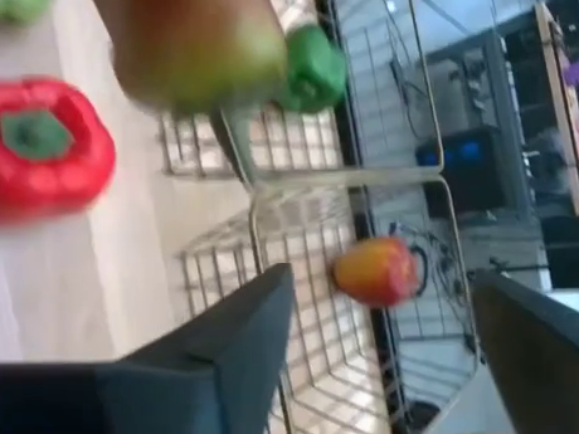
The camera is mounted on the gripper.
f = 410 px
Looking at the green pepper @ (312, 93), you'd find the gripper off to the right in this shot.
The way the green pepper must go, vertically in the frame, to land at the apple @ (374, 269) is down.
